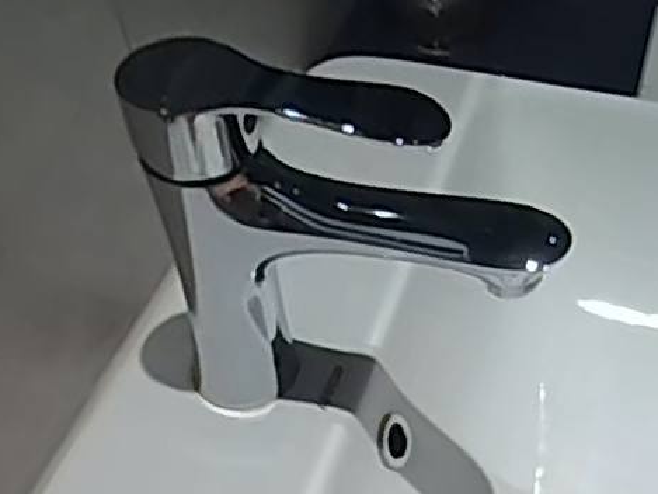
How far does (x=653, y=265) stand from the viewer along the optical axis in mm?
581

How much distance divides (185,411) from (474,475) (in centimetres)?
16.4

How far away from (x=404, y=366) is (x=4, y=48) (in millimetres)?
253

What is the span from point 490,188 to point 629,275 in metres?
0.107

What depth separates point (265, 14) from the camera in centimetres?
75.2

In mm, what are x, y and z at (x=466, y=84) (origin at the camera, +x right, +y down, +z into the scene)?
(92, -106, 623)

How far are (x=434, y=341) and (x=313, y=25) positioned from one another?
313 millimetres

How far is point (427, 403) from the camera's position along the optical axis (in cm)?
53.3

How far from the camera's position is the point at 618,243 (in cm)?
58.5

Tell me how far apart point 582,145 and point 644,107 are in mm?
46

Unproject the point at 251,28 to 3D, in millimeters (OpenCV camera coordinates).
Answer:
(-53, -164, 762)

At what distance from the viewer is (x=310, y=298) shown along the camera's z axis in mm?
522

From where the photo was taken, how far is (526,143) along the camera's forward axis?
0.602m

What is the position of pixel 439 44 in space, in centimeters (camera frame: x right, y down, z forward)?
(8.4, -14.9, 70.8)

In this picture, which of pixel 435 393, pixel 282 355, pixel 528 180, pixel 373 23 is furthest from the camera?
pixel 373 23

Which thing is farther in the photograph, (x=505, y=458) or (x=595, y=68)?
(x=595, y=68)

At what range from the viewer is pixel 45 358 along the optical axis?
1.489 feet

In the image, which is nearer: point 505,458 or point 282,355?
point 282,355

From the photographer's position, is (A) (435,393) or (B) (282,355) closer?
(B) (282,355)

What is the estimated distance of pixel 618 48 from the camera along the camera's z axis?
750 millimetres

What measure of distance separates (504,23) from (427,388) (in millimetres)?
315

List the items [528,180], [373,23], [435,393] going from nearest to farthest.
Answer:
[435,393] → [528,180] → [373,23]

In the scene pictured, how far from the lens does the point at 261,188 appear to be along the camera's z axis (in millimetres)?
382
